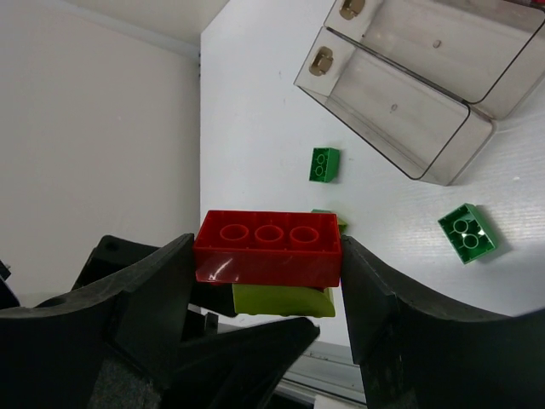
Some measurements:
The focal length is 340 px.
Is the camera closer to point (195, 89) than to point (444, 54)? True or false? false
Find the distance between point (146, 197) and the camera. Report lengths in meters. 0.754
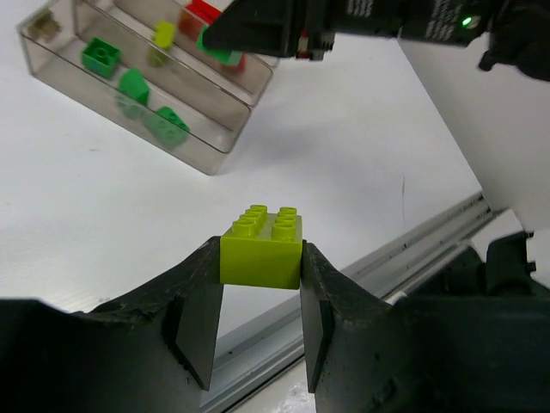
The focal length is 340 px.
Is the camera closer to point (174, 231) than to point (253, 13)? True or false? false
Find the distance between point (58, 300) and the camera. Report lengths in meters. 0.300
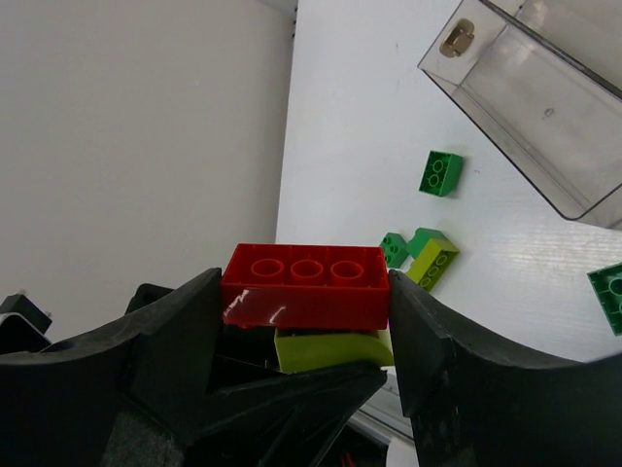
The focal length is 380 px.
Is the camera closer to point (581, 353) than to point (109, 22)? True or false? true
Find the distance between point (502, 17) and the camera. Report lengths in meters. 0.370
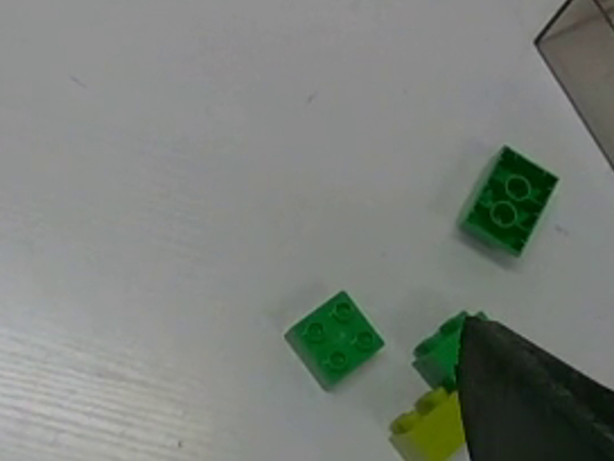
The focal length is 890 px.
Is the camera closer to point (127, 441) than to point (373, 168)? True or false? true
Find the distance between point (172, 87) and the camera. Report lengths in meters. 0.439
